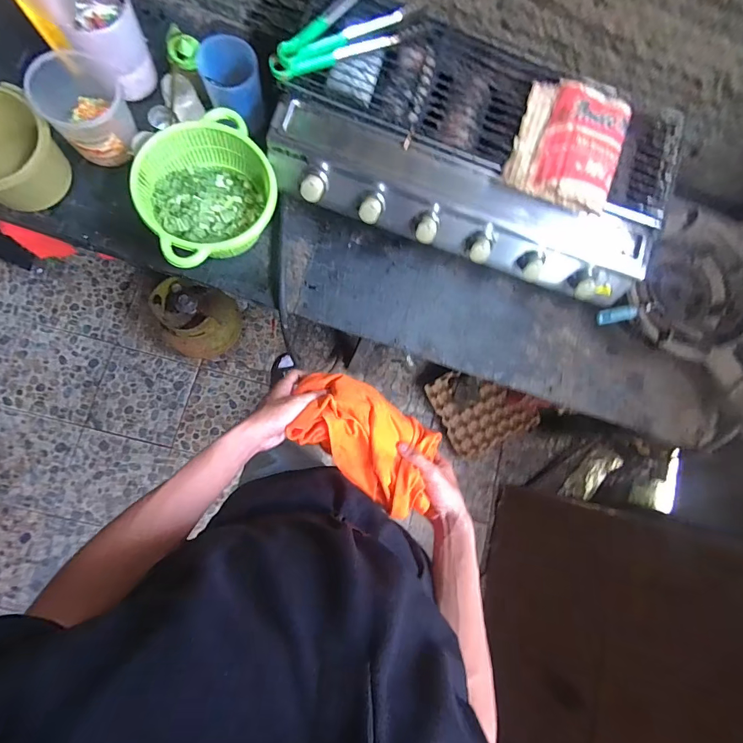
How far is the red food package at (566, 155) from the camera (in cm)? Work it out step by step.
Endpoints: (586, 84), (546, 202)
Real span: about 23.8 cm
Apparent span = sqrt((586 - 546)^2 + (202 - 84)^2) = 125 px
Focal length: about 390 px
Distance from the camera = focal length * real span / apparent span = 390 * 23.8 / 125 = 74.3 cm
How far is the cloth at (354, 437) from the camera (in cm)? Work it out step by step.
Endpoints: (297, 416), (431, 509)
Real span: about 23.8 cm
Apparent span = sqrt((431 - 297)^2 + (509 - 416)^2) = 163 px
Distance from the camera = focal length * real span / apparent span = 390 * 23.8 / 163 = 56.9 cm
